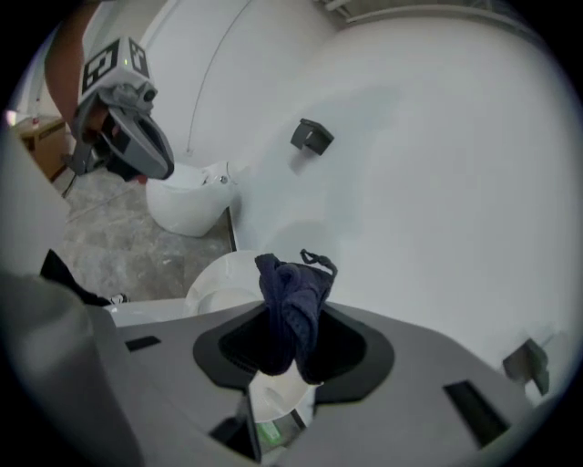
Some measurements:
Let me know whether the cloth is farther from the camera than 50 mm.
Yes.
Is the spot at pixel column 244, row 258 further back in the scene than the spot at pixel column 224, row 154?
No.
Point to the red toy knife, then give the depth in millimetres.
I'd need a view that shows the red toy knife, and this one doesn't.
